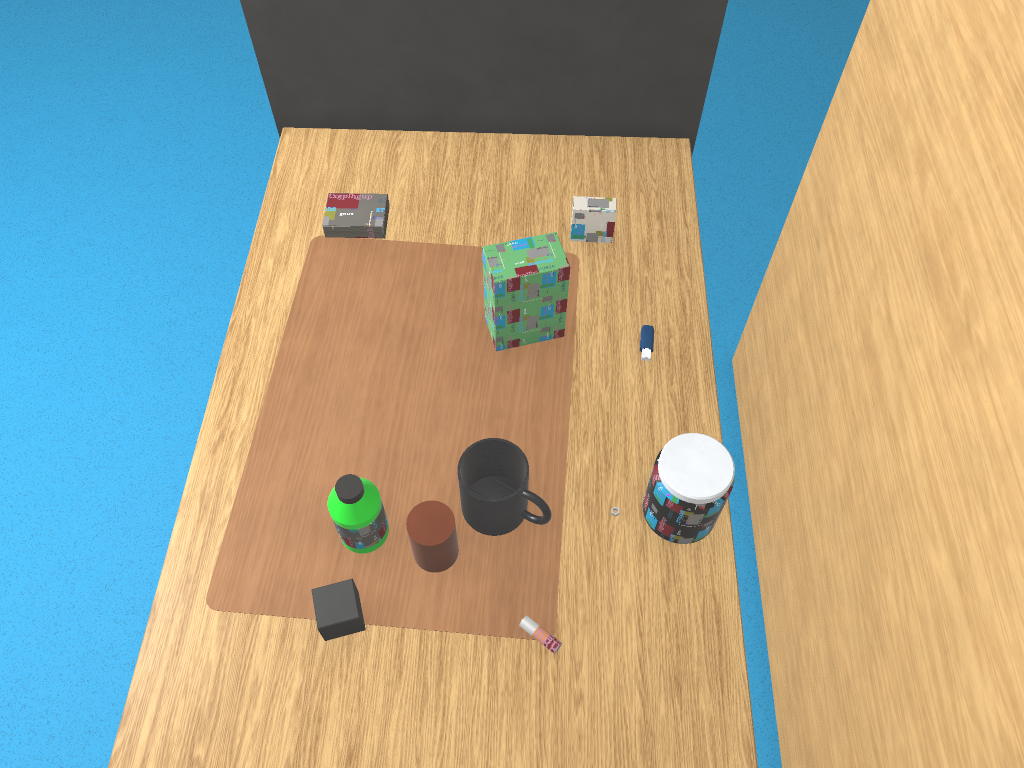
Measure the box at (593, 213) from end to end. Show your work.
Real size ≈ 6.7 cm
Edges: (592, 241), (595, 197)
Size in pixels = √((595 − 592)² + (241 − 197)²) = 44 px
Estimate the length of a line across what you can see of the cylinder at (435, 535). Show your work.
Real size ≈ 5.1 cm
Edges: (410, 542), (455, 530)
Size in pixels = √((455 − 410)² + (542 − 530)²) = 47 px
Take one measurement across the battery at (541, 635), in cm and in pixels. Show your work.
Real size ≈ 5.1 cm
Edges: (522, 619), (558, 649)
Size in pixels = √((558 − 522)² + (649 − 619)²) = 47 px
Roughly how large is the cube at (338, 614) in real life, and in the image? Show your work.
Real size ≈ 5.8 cm
Edges: (331, 584), (344, 635)
Size in pixels = √((344 − 331)² + (635 − 584)²) = 53 px
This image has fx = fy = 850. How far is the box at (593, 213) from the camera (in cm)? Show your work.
Depth = focal length × real size ÷ size in pixels = 850 × 6.7 ÷ 44 = 129.4 cm
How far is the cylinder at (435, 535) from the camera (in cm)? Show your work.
Depth = focal length × real size ÷ size in pixels = 850 × 5.1 ÷ 47 = 92.2 cm
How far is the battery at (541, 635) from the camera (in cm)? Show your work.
Depth = focal length × real size ÷ size in pixels = 850 × 5.1 ÷ 47 = 92.2 cm
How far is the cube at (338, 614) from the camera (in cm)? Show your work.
Depth = focal length × real size ÷ size in pixels = 850 × 5.8 ÷ 53 = 93.0 cm
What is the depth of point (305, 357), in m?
1.164
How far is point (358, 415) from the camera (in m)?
1.114
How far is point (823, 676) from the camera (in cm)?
130.5
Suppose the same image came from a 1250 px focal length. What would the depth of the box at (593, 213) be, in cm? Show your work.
Depth = focal length × real size ÷ size in pixels = 1250 × 6.7 ÷ 44 = 190.3 cm
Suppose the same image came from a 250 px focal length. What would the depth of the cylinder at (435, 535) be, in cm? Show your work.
Depth = focal length × real size ÷ size in pixels = 250 × 5.1 ÷ 47 = 27.1 cm
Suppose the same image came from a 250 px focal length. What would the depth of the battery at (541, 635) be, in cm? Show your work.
Depth = focal length × real size ÷ size in pixels = 250 × 5.1 ÷ 47 = 27.1 cm
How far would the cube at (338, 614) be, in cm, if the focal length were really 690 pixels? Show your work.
Depth = focal length × real size ÷ size in pixels = 690 × 5.8 ÷ 53 = 75.5 cm
